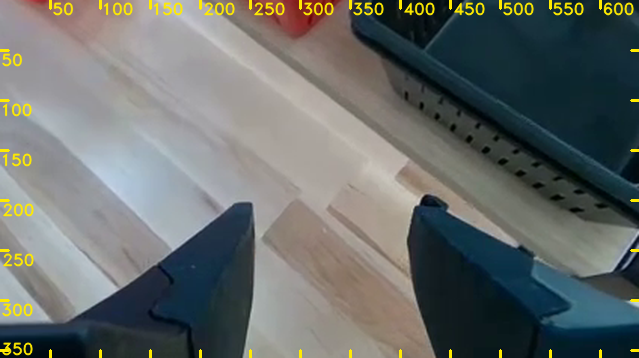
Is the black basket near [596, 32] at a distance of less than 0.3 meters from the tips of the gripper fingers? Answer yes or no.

Yes.

